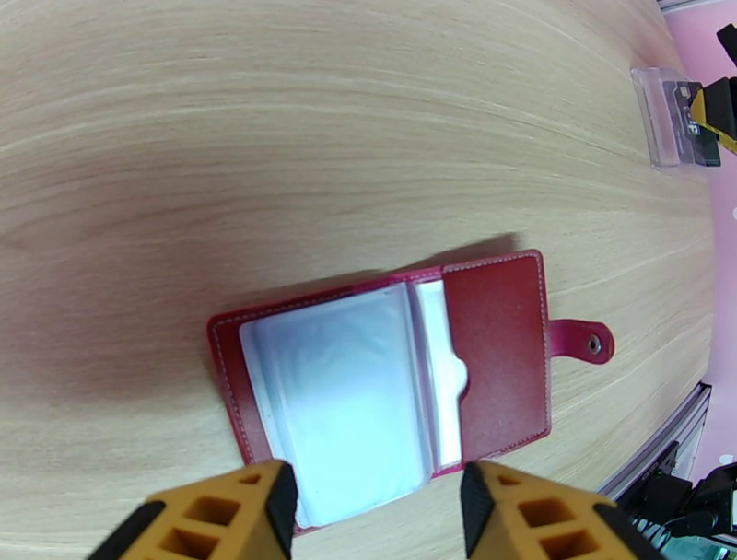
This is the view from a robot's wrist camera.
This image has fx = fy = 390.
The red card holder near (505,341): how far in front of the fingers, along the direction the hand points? Estimated 0.089 m.
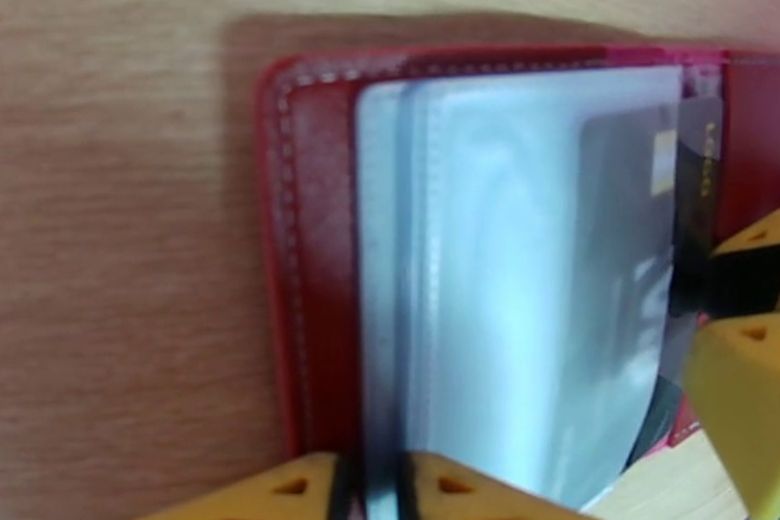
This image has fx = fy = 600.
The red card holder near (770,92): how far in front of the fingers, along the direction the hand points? Estimated 0.054 m.
